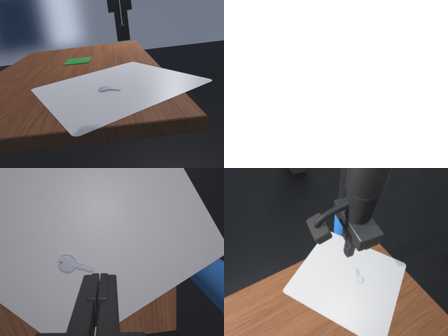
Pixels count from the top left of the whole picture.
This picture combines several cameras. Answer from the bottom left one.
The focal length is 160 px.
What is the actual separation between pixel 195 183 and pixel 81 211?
972 millimetres

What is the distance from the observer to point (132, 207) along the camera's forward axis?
8.70 inches

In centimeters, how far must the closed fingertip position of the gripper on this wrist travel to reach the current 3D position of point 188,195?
17.3

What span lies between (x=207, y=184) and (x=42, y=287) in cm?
107.4

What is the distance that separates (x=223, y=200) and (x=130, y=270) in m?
1.05

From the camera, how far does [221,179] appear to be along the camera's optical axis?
3.120 ft

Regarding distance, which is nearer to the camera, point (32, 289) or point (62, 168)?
point (62, 168)

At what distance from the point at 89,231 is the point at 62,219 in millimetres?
40

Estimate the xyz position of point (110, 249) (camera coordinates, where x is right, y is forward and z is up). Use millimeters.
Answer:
(-2, 242, 4)

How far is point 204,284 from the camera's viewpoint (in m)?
0.38

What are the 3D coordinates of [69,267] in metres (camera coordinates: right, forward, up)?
(-0.065, 0.248, -0.024)

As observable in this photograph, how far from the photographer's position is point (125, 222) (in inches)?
8.99

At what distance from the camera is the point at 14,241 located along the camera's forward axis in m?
0.23

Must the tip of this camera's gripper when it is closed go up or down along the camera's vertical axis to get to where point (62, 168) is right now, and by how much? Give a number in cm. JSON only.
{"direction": "up", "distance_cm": 13.2}

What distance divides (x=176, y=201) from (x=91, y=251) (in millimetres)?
138

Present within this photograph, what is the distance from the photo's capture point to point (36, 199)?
21.3 cm

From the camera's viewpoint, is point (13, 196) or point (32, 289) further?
point (32, 289)

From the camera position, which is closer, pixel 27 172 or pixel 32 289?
pixel 27 172

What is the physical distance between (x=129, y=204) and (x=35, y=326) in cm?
26.5

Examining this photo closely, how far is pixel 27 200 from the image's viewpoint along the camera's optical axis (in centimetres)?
21.3

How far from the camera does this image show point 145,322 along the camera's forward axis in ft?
0.98

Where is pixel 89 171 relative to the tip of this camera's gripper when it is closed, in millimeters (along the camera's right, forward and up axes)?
(-18, 63, 130)

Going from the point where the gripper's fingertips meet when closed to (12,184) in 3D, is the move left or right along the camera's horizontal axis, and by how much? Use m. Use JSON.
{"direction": "left", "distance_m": 0.117}

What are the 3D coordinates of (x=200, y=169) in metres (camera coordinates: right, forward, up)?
(0.508, 0.928, 0.472)

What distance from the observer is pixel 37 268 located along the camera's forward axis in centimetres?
25.0
